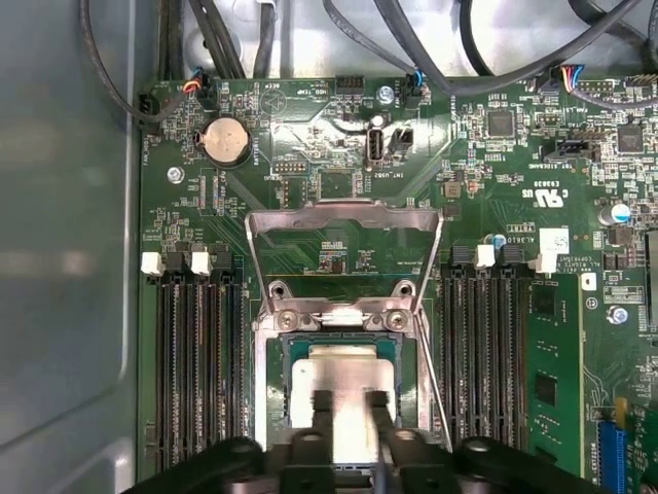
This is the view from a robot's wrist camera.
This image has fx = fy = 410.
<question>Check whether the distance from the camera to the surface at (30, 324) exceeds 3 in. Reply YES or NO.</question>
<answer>YES</answer>
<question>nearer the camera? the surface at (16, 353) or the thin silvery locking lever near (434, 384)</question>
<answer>surface at (16, 353)</answer>
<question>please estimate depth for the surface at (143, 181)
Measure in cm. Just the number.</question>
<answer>18.3</answer>
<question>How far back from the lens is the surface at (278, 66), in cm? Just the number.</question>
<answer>20.0</answer>
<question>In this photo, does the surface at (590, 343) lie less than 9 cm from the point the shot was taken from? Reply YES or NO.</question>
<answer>NO</answer>
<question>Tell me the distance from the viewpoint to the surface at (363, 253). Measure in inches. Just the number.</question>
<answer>7.1</answer>
